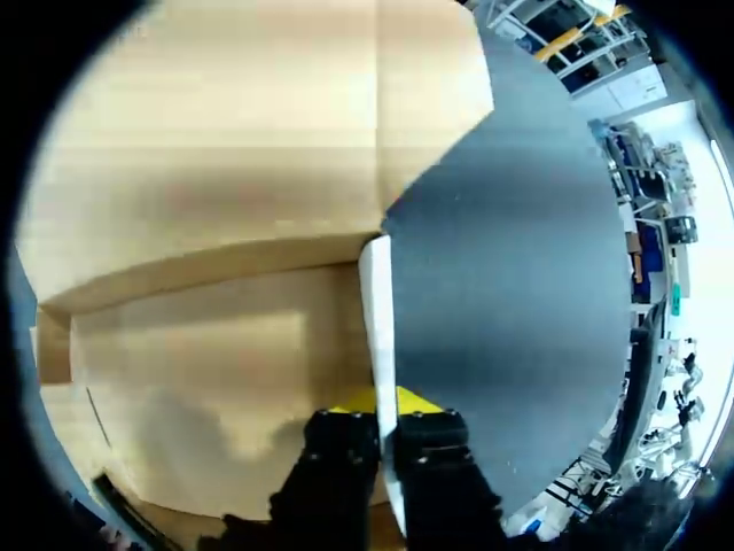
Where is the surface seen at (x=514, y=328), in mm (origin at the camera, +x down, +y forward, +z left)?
(21, 131, -80)

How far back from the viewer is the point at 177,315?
2.88 inches

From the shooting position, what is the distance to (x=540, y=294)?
0.463 feet

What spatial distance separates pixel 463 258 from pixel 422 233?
0.087 feet

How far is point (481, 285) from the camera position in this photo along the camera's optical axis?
123 mm

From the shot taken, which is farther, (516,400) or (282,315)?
(516,400)

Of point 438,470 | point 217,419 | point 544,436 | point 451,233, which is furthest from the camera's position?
point 544,436

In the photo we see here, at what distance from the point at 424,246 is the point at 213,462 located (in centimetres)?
15.5

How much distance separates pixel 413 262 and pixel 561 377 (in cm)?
16.5

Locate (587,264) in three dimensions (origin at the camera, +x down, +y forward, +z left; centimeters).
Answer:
(-2.9, 17.2, -20.0)

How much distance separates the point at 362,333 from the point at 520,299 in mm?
101

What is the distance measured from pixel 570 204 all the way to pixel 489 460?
23.0cm

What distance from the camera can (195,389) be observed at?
2.99 inches

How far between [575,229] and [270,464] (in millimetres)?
285

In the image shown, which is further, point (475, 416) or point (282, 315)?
point (475, 416)

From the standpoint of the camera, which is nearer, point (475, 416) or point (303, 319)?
point (303, 319)

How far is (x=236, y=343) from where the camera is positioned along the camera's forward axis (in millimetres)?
82

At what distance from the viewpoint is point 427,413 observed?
0.249ft

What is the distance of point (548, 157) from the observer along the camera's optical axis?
16.0 cm

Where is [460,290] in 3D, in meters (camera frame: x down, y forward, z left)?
(-0.002, 0.119, -0.039)

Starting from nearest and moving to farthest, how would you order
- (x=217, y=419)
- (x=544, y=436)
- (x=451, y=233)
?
(x=217, y=419) < (x=451, y=233) < (x=544, y=436)

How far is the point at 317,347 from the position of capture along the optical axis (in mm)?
93

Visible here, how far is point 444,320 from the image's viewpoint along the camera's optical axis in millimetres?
116
